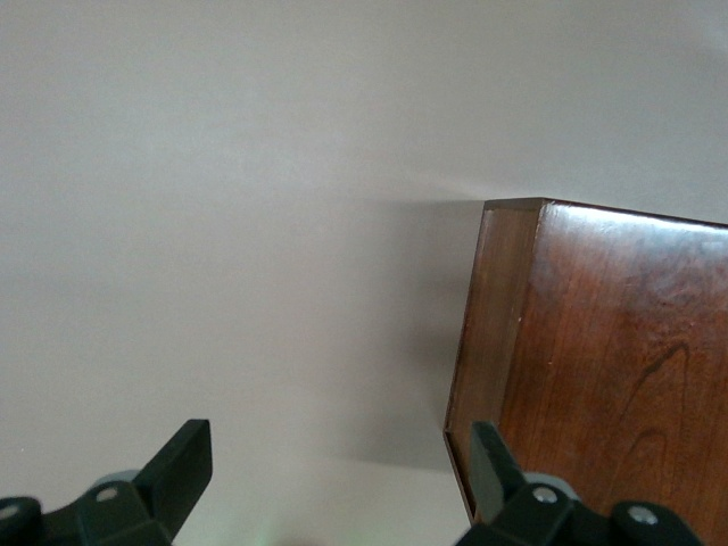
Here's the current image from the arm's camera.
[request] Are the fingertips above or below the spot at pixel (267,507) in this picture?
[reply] In the picture, the fingertips are above the spot at pixel (267,507).
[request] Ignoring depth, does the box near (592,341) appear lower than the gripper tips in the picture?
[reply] No.
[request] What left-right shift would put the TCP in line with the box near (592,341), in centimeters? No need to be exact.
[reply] 22 cm right to line up with the box near (592,341).
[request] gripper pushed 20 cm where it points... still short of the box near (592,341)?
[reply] yes
